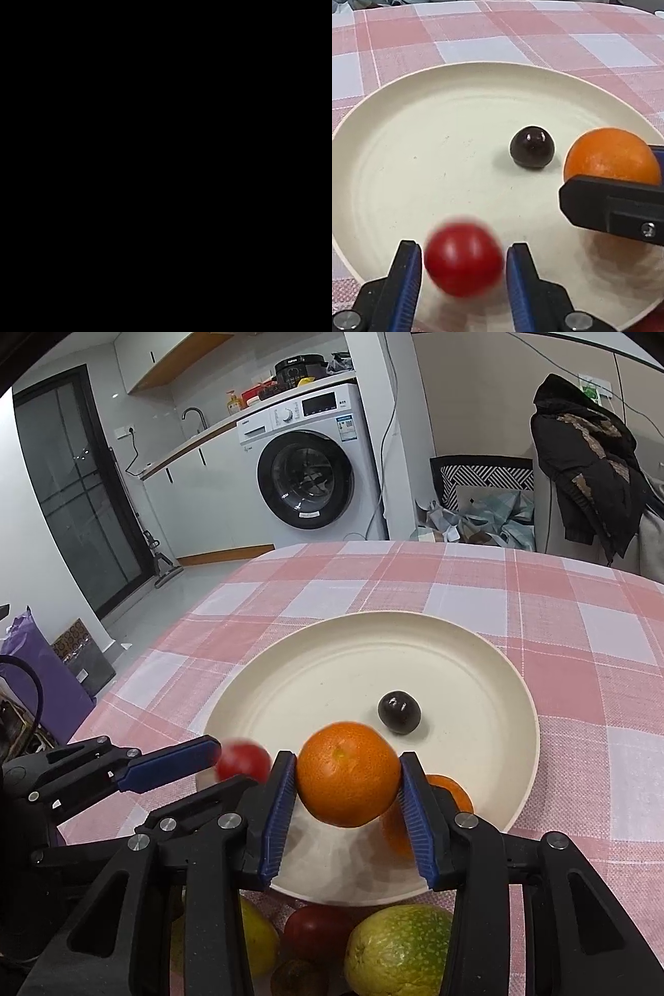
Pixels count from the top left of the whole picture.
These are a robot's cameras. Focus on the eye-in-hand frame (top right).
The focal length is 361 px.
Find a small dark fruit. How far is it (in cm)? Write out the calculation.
Location: (531, 147)
Edge pixels: (511, 141), (554, 155)
Apparent size = √((554 − 511)² + (155 − 141)²) = 45 px
True size ≈ 2.6 cm
Distance = focal length × true size / apparent size = 361 × 2.6 / 45 = 20.9 cm
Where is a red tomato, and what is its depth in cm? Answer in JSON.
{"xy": [464, 261], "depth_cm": 11.6}
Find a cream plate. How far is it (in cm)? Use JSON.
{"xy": [416, 144], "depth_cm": 21.3}
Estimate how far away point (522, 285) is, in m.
0.097
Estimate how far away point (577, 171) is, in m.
0.130
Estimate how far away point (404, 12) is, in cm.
38.6
